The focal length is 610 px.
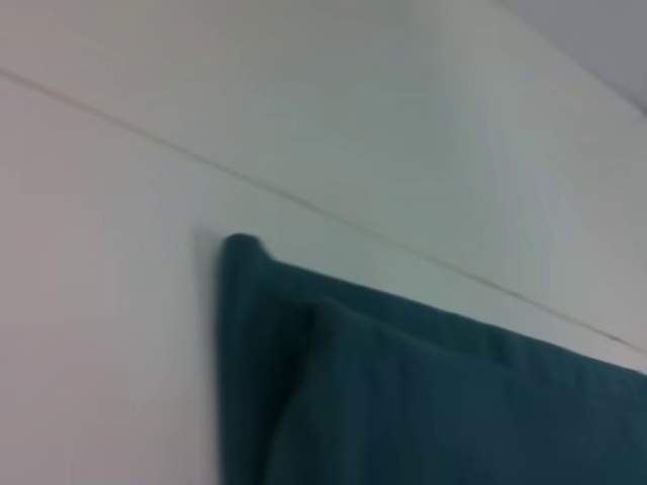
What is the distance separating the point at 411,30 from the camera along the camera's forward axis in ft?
2.015

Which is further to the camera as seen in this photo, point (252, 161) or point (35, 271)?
point (252, 161)

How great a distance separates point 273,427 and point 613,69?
0.958m

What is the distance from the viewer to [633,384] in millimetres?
439

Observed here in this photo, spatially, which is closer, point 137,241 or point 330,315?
point 137,241

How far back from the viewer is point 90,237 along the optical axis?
0.804 ft

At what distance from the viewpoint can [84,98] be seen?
289mm

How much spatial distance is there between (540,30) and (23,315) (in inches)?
35.45

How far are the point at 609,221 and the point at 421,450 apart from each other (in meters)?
0.435

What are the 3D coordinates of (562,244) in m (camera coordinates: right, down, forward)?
(0.205, -0.003, 0.518)

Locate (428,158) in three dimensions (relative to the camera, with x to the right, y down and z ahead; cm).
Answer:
(8.4, -6.7, 46.7)

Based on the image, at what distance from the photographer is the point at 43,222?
237 millimetres

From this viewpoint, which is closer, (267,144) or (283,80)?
(267,144)

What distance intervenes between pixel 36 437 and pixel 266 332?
9.9 centimetres

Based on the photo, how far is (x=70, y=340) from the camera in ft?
0.708

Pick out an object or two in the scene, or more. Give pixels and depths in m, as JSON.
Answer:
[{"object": "shirt", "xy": [405, 394], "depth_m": 0.295}]

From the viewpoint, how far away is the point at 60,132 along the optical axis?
0.268 m

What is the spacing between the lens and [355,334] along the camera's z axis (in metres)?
0.298
